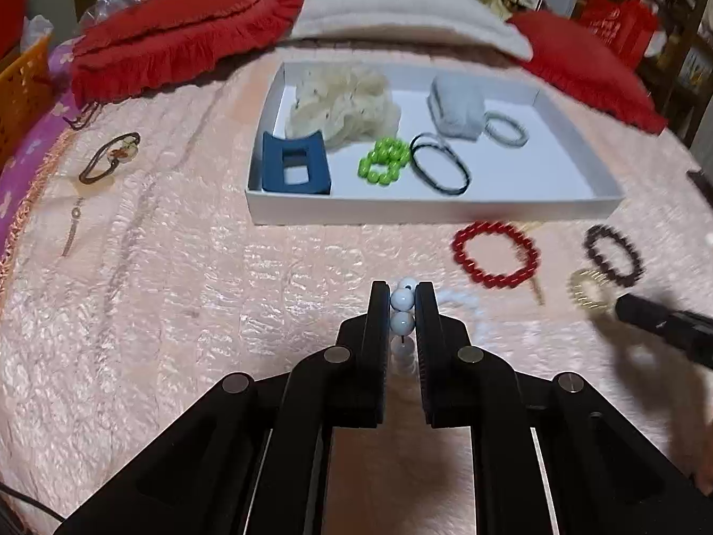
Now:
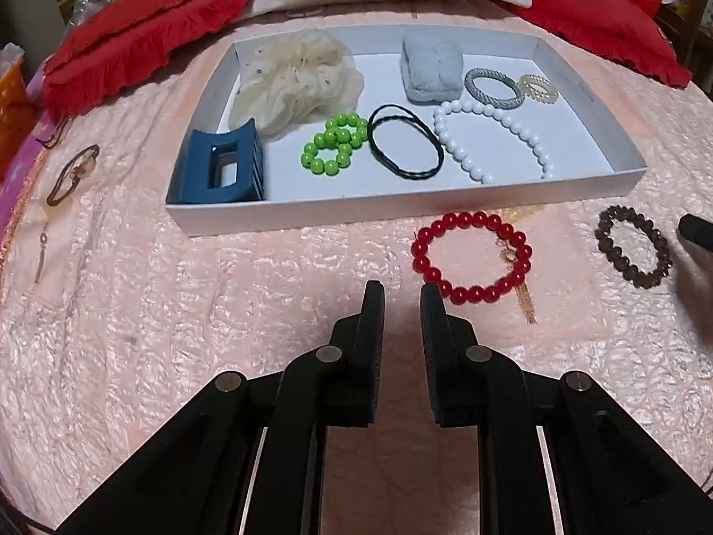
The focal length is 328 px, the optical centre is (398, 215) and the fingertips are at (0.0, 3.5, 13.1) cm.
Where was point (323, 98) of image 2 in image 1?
[373, 122]
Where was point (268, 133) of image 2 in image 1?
[327, 145]
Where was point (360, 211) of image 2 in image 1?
[411, 213]
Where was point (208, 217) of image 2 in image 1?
[289, 206]
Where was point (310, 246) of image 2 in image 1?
[371, 239]
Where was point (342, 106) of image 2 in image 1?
[385, 131]
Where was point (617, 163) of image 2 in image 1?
[600, 193]
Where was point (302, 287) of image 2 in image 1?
[368, 270]
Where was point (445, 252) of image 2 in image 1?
[476, 249]
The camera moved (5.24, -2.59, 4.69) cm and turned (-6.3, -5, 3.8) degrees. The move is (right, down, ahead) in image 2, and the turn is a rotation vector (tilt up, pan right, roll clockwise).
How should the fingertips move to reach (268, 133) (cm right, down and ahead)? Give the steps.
Same point in image 1: (327, 145)
Lens distortion: too large to triangulate
Depth ~ 21.8 cm
Right of the camera ~ -9.4 cm
Down from the camera ~ -5.9 cm
Offset = (right, down, depth) - fingertips = (-9.4, -5.9, 21.8) - (0.0, 3.5, 13.1) = (-9.4, -9.4, 8.7) cm
Between the fingers? no
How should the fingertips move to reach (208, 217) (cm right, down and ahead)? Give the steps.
Same point in image 1: (289, 206)
Lens distortion: too large to triangulate
Depth ~ 16.5 cm
Right of the camera ~ -10.9 cm
Down from the camera ~ 0.2 cm
Offset = (right, down, depth) - fingertips = (-10.9, 0.2, 16.5) - (0.0, 3.5, 13.1) = (-10.9, -3.3, 3.4) cm
Between the fingers? no
